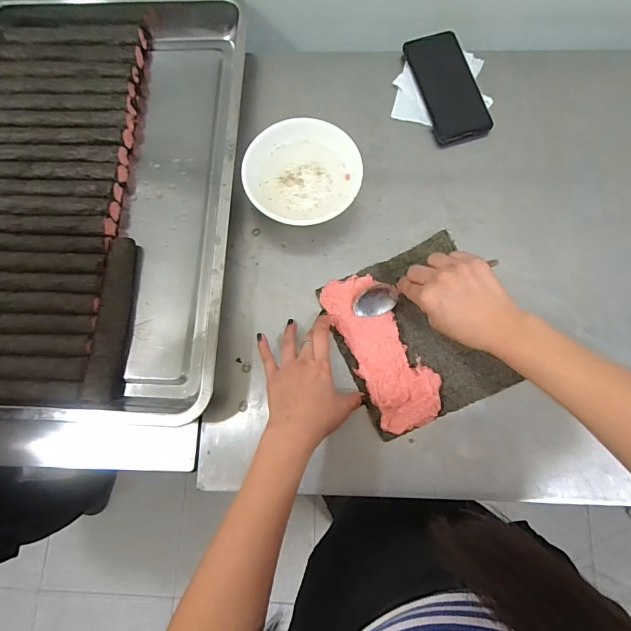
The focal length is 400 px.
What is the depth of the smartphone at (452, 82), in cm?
55.3
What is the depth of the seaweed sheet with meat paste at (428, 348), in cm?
46.8
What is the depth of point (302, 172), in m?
0.487
